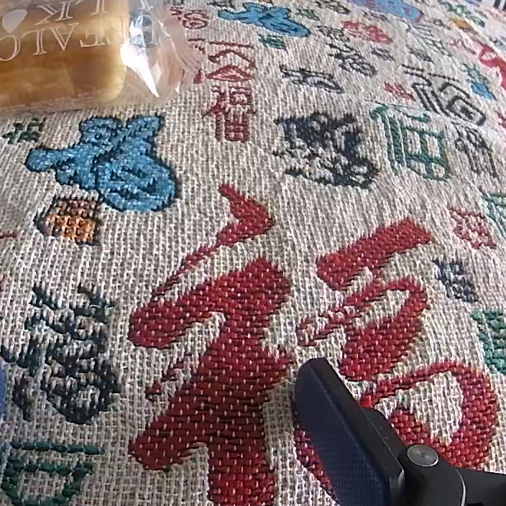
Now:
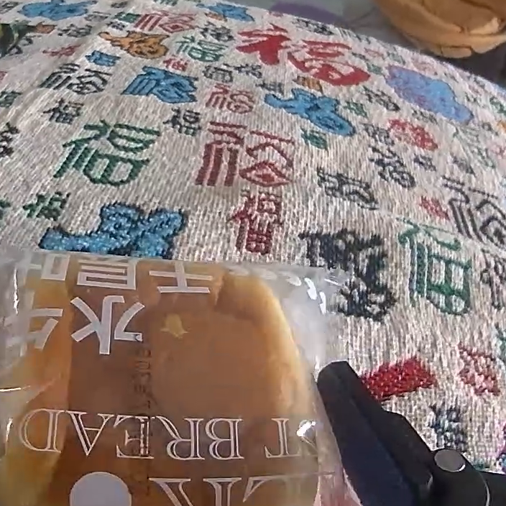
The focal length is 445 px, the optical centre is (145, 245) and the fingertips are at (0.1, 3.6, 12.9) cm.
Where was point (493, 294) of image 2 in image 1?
[470, 160]
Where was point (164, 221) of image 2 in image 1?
[142, 125]
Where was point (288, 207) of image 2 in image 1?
[259, 97]
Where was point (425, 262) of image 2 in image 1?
[400, 134]
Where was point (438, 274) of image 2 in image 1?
[414, 144]
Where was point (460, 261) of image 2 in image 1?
[433, 132]
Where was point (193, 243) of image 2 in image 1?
[174, 140]
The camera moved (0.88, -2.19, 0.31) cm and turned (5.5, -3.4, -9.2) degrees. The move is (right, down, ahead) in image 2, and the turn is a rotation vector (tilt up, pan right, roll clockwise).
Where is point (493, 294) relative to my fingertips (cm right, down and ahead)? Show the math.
In image 1: (470, 160)
Lens distortion: too large to triangulate
Depth by eye ~ 16.4 cm
Right of the camera ~ 16.7 cm
Down from the camera ~ 2.3 cm
Offset = (right, down, depth) - fingertips = (16.7, 2.3, 16.4) - (0.1, 3.6, 12.9) = (16.6, -1.3, 3.5) cm
Would closing now pinch that exact spot? no
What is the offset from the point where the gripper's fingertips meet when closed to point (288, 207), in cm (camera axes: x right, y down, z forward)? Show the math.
In image 1: (259, 97)
Lens distortion: too large to triangulate
Depth by eye ~ 18.9 cm
Right of the camera ~ 6.3 cm
Down from the camera ~ -1.7 cm
Offset = (right, down, depth) - fingertips = (6.3, -1.7, 18.9) - (0.1, 3.6, 12.9) = (6.2, -5.3, 6.0) cm
Would closing now pinch that exact spot? no
